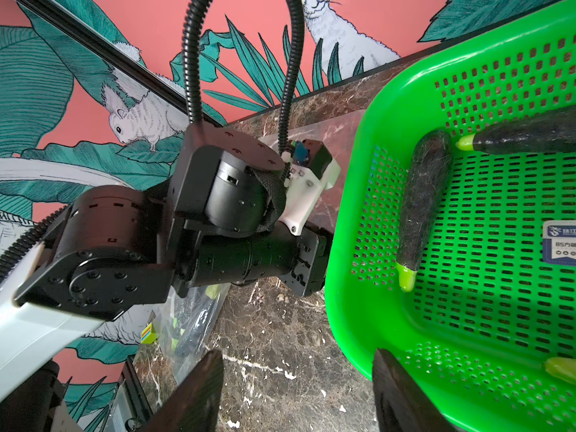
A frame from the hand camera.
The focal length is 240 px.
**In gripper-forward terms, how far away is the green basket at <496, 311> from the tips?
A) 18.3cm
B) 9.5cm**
B

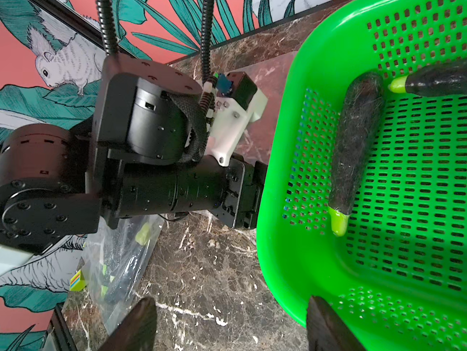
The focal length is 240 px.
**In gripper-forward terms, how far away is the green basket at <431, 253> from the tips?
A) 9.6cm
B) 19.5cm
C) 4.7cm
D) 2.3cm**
A

